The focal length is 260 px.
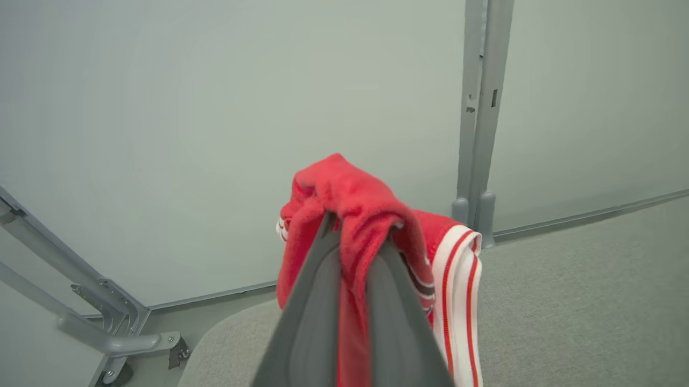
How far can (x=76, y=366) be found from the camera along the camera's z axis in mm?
594

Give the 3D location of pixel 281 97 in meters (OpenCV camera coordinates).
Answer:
(-0.110, -0.155, 0.465)

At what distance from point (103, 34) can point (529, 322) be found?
713mm

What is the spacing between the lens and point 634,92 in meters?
0.506

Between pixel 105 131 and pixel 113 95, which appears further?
pixel 105 131

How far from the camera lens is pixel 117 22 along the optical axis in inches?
14.97

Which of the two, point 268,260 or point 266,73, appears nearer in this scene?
point 266,73

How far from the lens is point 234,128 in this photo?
491mm

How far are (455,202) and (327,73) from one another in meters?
0.428

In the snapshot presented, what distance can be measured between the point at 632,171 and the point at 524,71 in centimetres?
45.5

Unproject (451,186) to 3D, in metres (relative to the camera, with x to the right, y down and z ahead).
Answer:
(0.252, 0.004, 0.610)

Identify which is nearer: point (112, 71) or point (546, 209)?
point (112, 71)

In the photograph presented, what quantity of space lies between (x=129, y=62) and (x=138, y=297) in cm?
68.1

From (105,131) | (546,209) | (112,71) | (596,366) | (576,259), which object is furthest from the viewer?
(546,209)

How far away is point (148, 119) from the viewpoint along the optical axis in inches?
18.37

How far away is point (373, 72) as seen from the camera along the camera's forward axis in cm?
45.5

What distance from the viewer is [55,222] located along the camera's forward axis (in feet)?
1.893

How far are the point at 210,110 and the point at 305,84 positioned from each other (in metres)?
0.178

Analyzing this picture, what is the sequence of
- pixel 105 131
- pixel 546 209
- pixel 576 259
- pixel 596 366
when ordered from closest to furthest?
pixel 596 366 < pixel 576 259 < pixel 105 131 < pixel 546 209

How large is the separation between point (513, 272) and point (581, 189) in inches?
18.82

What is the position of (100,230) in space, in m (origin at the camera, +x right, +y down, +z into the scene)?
(-0.575, 0.109, 0.600)

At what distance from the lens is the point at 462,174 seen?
0.596 m

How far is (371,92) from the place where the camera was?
474mm
